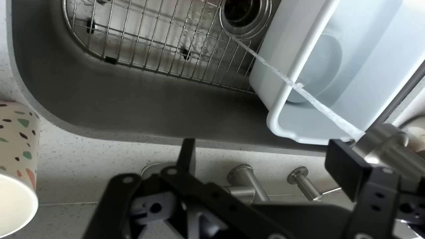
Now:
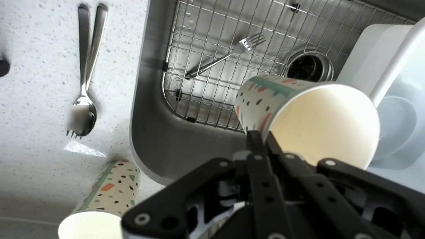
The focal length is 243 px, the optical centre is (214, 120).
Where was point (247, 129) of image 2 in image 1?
moved
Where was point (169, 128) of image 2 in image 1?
[80, 69]
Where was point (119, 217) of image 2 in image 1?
[0, 175]
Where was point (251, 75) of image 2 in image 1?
[184, 4]
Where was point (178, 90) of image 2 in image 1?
[89, 19]
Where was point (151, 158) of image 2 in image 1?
[55, 101]
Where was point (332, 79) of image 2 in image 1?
[270, 16]
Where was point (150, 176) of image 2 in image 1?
[57, 123]
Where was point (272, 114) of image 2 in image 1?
moved
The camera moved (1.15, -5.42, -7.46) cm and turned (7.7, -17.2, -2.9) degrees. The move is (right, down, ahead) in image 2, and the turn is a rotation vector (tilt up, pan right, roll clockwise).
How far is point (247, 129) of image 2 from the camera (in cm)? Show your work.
Match in image 1: it moved, so can't triangulate
Depth ≈ 19.6 cm
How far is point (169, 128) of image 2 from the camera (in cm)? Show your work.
Match in image 1: (80, 69)
Lens distortion: small
Without the rotation = (80, 69) rotated by (-7.7, 17.2, 2.9) degrees = (167, 102)
Disparity in y = 102 - 128 = -26 px
Pixels from centre = 102 - 120 = -18 px
Depth = (focal length * move down - pixels from centre * move ahead) / disparity = (243 * (-5.42) - (-18) * (-7.46)) / (-26) = (-1317.06 - 134.28) / (-26) = -1451.34 / (-26) = 55.8 cm
